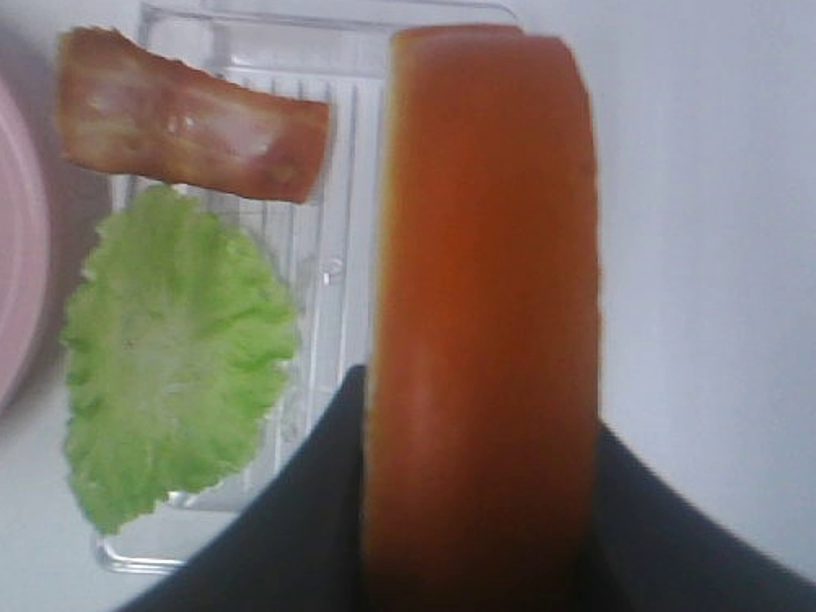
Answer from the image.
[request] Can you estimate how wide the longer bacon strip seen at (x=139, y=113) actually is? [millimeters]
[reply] 41 mm
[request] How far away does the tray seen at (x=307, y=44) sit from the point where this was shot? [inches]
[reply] 12.7 in
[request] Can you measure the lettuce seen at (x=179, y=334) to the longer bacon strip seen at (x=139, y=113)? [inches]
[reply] 3.3 in
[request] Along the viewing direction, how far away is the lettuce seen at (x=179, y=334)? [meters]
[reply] 0.300 m
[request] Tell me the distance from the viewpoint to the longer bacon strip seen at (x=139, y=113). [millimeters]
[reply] 270 mm
